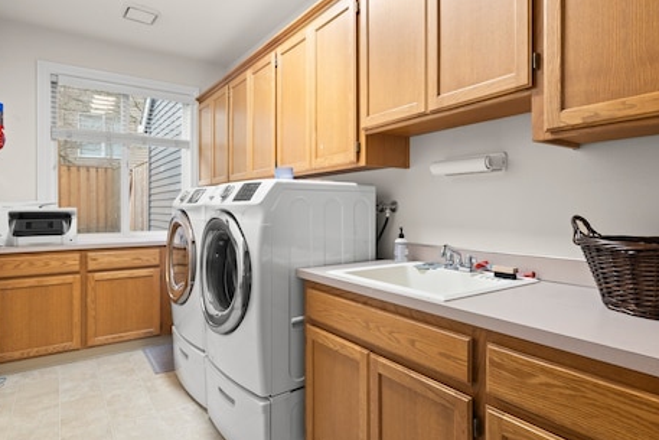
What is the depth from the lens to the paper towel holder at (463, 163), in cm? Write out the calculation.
Edge pixels: (429, 170), (508, 160)
Physical span parallel to the image plane ≈ 34.2 cm
Span in the image = √((508 − 429)² + (170 − 160)²) = 80 px
Focal length ≈ 410 px
Distance from the camera = focal length × physical span / span in the image = 410 × 34.2 / 80 = 175.3 cm
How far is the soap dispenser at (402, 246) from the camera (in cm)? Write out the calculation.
Edge pixels: (401, 226), (401, 262)
Physical span parallel to the image plane ≈ 18.5 cm
Span in the image = 262 − 226 = 36 px
Distance from the camera = focal length × physical span / span in the image = 410 × 18.5 / 36 = 210.7 cm
